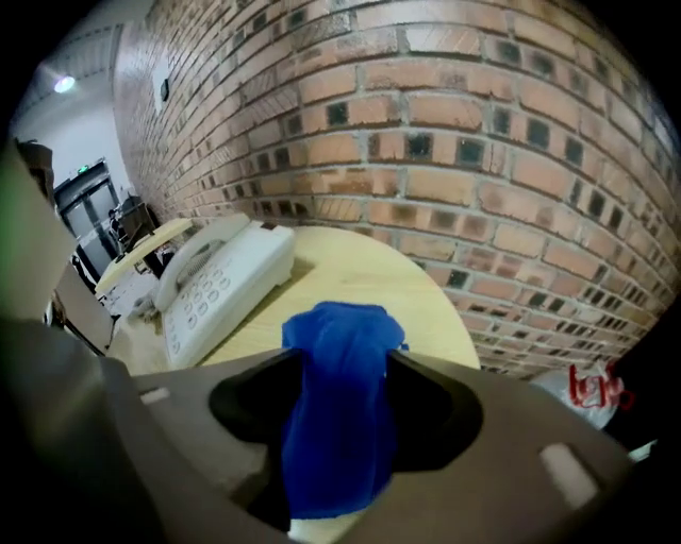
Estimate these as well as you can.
Query: Do you have the table in sight? Yes or no?
Result: Yes.
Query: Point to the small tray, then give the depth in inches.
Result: Can't see any small tray.
